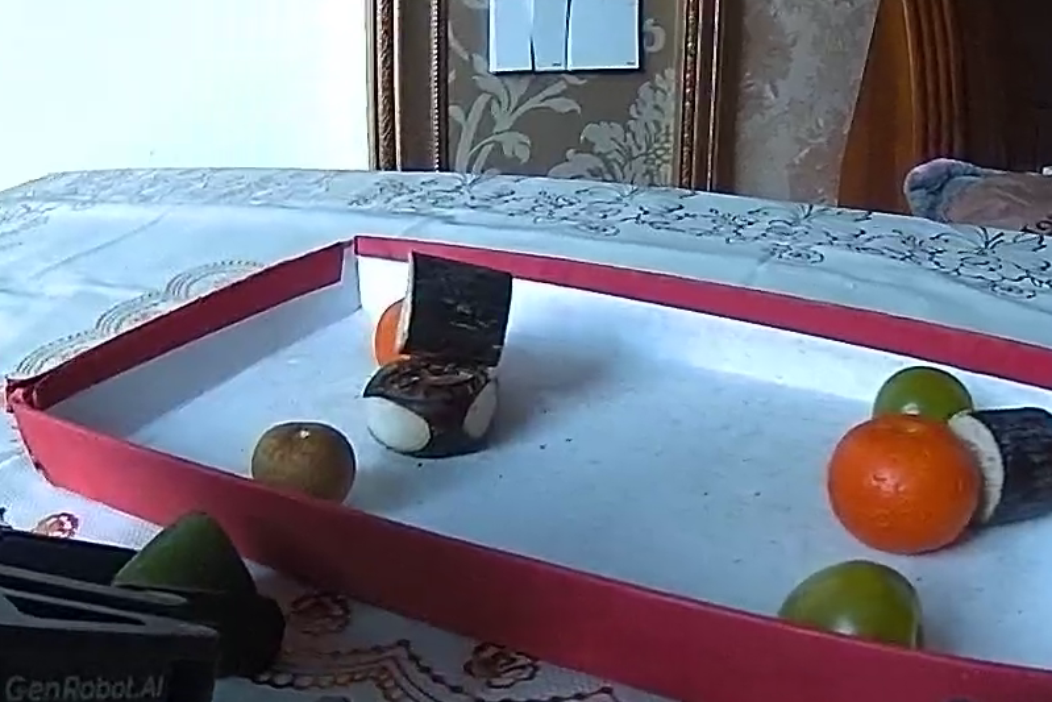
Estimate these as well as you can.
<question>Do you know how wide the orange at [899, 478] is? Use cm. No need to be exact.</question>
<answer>4</answer>
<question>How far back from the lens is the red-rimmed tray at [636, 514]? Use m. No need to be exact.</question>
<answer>0.29</answer>
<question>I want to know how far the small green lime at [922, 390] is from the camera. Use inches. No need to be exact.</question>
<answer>12</answer>
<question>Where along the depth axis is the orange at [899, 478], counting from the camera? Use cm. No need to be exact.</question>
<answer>26</answer>
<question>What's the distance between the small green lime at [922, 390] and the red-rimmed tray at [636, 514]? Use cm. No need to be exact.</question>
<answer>10</answer>
